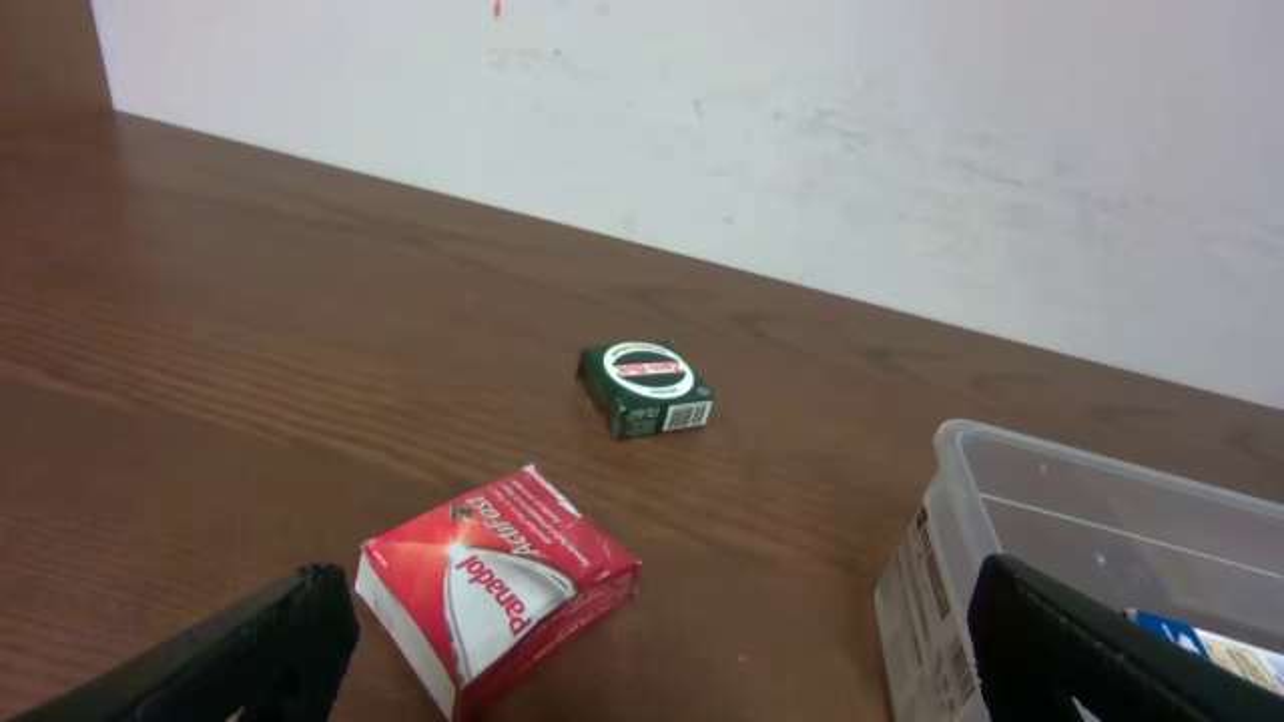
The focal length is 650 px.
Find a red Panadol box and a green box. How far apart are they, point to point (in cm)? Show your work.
Red Panadol box: pixel (496, 572), depth ≈ 24.1 cm
Green box: pixel (649, 392), depth ≈ 37.5 cm
Difference across the image ≈ 8.4 cm
Depth difference = 37.5 - 24.1 = 13.4 cm
Total distance = √(difference across the image² + depth difference²) = √(8.4² + 13.4²) = 15.8 cm
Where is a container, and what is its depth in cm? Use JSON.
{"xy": [1160, 542], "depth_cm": 29.4}
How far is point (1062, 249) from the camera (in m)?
0.573
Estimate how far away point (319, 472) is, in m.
0.309
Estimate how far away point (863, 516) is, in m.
0.369
